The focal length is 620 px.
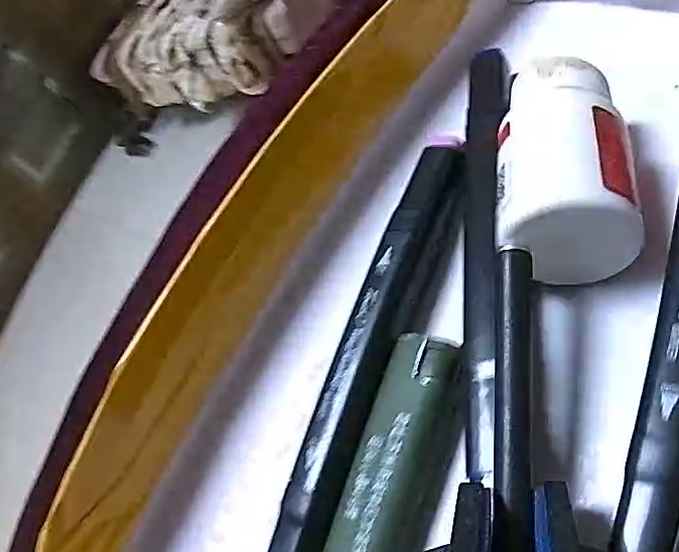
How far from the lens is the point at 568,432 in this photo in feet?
0.42

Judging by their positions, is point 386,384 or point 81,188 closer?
point 386,384

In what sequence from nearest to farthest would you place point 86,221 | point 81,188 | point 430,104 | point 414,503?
1. point 414,503
2. point 430,104
3. point 86,221
4. point 81,188

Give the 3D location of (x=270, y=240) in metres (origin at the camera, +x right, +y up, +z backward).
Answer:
(-0.022, 0.011, -0.194)

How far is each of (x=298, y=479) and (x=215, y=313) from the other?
6.1 centimetres

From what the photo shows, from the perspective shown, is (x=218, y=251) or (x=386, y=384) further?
(x=218, y=251)

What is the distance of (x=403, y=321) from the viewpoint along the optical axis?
0.531ft

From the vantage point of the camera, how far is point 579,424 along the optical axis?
126 mm

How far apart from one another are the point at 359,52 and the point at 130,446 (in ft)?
0.46

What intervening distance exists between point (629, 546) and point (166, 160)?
2364mm

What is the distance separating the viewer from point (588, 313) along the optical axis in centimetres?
13.8

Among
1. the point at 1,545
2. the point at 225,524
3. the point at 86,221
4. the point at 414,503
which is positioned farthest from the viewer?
the point at 86,221

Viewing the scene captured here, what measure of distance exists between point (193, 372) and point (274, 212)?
0.06 meters

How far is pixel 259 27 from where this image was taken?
57.47 inches

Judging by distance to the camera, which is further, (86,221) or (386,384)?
(86,221)

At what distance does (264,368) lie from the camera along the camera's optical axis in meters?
0.20

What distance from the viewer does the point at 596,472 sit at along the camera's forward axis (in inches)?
4.66

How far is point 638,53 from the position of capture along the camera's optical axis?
0.17 m

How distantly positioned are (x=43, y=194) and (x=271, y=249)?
9.649 ft

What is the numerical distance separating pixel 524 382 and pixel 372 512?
4.6cm

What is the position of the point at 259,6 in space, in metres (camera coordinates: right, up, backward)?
(-0.230, 0.666, -1.440)

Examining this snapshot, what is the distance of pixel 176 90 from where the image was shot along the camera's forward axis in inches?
77.33

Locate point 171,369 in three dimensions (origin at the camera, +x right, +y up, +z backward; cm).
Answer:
(-5.2, -2.7, -18.3)
